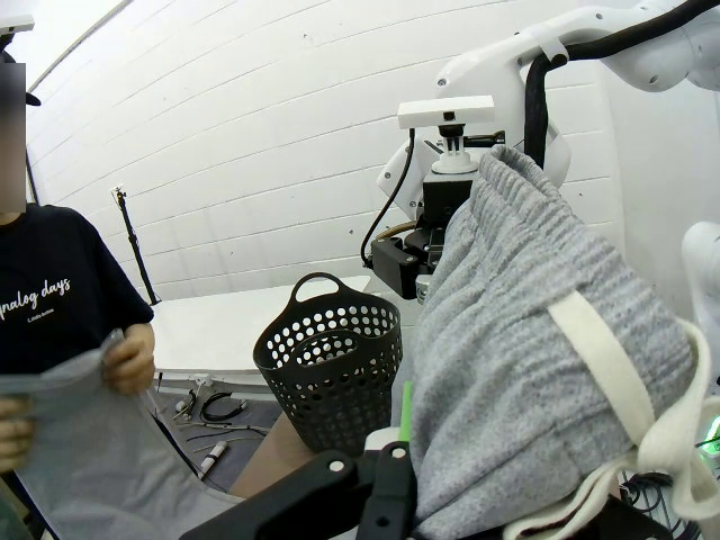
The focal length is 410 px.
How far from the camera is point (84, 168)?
2034 millimetres

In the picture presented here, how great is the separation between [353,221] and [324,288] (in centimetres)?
48.3

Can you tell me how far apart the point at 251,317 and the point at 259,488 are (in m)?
0.738

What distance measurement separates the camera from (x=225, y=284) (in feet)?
6.650

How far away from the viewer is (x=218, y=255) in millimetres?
1974

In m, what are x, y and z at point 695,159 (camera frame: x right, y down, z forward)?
(1.368, -0.475, 1.197)

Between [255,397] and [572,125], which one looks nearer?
[572,125]

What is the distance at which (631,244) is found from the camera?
1.441m

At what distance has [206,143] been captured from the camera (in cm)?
179.9

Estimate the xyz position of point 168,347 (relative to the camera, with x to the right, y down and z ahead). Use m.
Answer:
(-0.597, 0.222, 1.163)

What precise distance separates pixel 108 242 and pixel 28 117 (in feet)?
3.993

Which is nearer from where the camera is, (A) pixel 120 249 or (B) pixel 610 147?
(B) pixel 610 147

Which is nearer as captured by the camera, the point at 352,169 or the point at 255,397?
the point at 352,169

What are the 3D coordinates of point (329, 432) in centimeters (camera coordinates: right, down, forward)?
(-4.6, 23.6, 58.3)

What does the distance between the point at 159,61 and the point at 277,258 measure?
1212 millimetres

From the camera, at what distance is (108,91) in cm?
181.6

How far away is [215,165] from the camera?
182.1cm

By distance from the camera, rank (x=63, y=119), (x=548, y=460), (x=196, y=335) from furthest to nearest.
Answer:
(x=63, y=119) → (x=196, y=335) → (x=548, y=460)

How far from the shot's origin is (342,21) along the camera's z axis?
1.502m

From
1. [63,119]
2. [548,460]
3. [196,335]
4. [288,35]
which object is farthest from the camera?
[63,119]

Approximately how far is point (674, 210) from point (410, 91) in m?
1.223

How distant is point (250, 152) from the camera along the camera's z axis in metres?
1.765

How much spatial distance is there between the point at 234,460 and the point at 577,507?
79.80 inches
